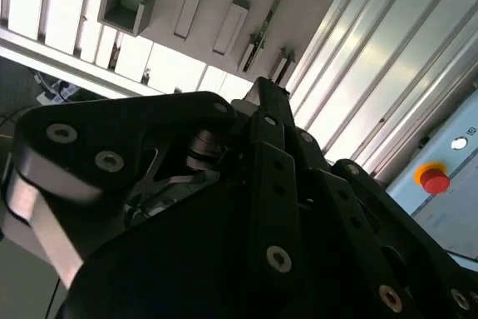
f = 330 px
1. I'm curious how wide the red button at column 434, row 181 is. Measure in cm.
3.1cm.
